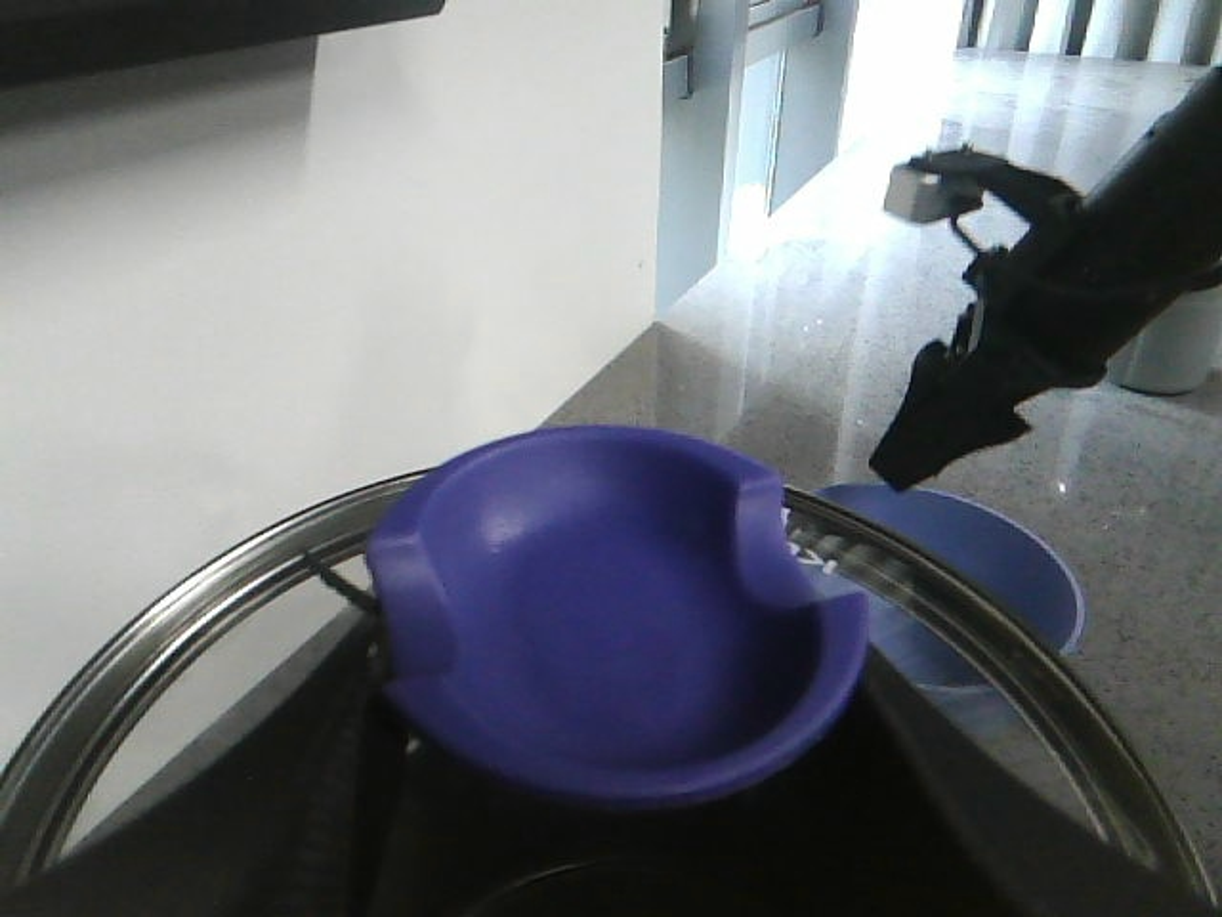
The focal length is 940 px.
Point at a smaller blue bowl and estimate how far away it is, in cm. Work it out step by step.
Pixel: (613, 639)
Opposite edges: (391, 651), (812, 586)
Span in pixels = √((812 − 391)² + (651 − 586)²) = 426 px
Actual span ≈ 4.8 cm
Distance from the camera = focal length × actual span ÷ span in pixels = 940 × 4.8 ÷ 426 = 10.6 cm
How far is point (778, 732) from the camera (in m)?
0.087
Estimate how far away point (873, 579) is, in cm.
18.9
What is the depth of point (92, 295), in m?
0.336
